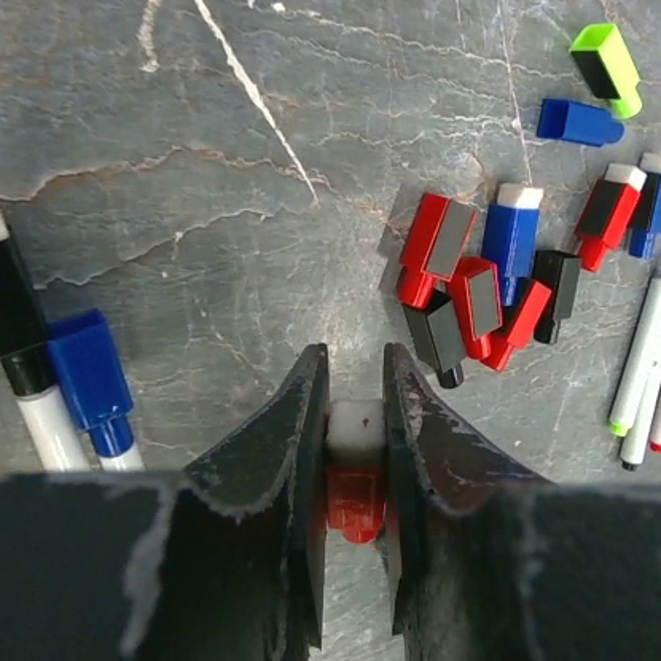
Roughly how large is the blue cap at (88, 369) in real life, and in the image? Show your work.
True size ≈ 3.5 cm
Opposite edges: (72, 317), (116, 456)
Size in pixels = sqrt((116 - 72)^2 + (456 - 317)^2) = 146 px
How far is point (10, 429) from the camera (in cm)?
14.1
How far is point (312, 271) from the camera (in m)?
0.17
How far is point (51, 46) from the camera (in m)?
0.13
